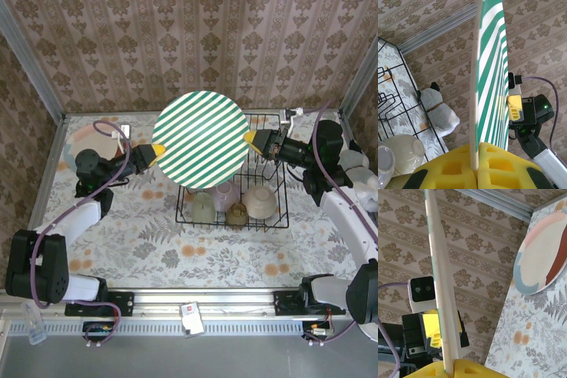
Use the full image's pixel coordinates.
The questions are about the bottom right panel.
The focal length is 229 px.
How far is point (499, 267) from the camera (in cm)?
88.4
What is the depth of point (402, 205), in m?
0.802
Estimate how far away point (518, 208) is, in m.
0.868
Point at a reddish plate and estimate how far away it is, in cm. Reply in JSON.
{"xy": [543, 255], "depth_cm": 65.9}
